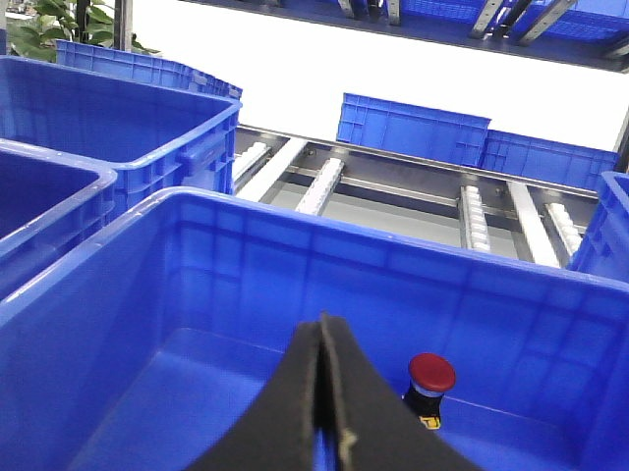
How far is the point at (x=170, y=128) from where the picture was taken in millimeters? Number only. 720
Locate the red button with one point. (x=431, y=373)
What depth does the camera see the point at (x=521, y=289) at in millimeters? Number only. 392
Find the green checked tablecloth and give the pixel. Not found.
